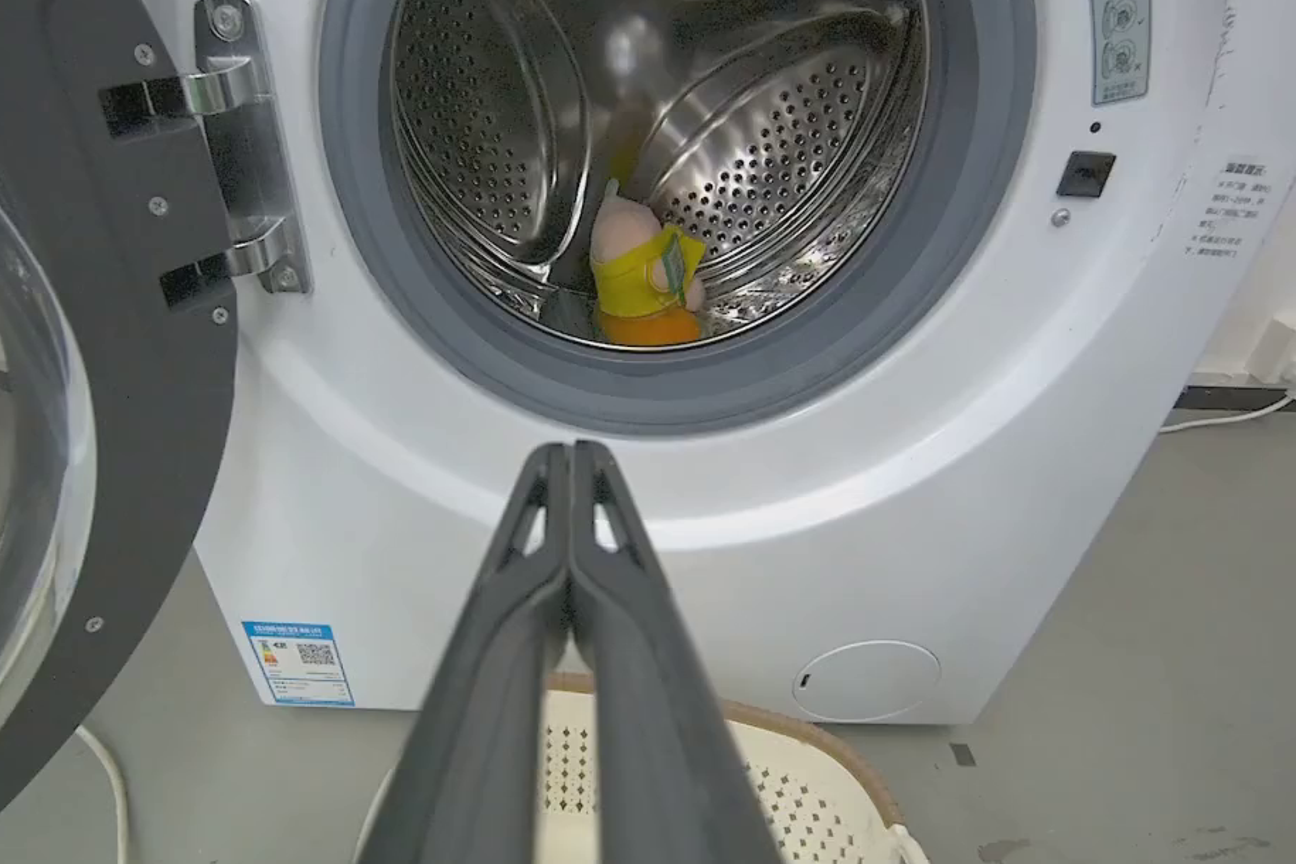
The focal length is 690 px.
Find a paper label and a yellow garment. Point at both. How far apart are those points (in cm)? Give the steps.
Paper label: at (293, 648), depth: about 54.2 cm
Yellow garment: at (622, 275), depth: about 61.4 cm
Difference across the image: about 40.6 cm
Depth difference = 61.4 - 54.2 = 7.2 cm
Distance = sqrt(difference across the image^2 + depth difference^2) = sqrt(40.6^2 + 7.2^2) = 41.2 cm
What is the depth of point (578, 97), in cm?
66.9
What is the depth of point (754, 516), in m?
0.462
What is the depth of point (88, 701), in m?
0.331
